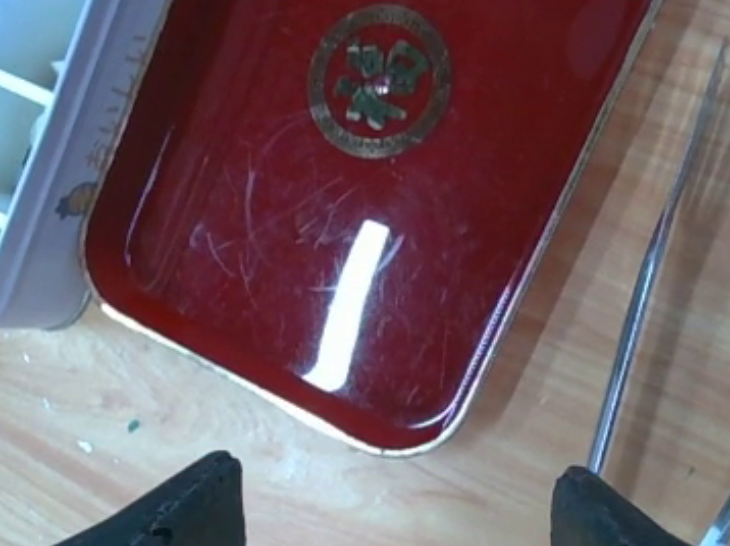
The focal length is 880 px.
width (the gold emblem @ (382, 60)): 5 centimetres
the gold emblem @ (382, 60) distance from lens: 32 centimetres
